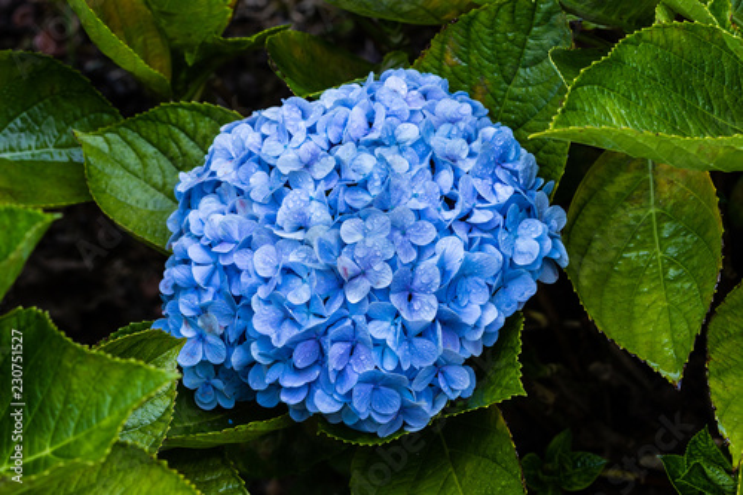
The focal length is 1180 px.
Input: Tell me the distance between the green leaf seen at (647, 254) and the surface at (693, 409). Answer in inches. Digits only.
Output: 7
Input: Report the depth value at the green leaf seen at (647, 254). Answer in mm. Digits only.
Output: 518
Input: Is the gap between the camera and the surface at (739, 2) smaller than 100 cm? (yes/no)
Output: Yes
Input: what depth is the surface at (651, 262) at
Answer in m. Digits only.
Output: 0.52
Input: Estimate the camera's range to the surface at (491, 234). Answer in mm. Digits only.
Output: 492
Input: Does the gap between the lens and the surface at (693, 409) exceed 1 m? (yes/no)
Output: No
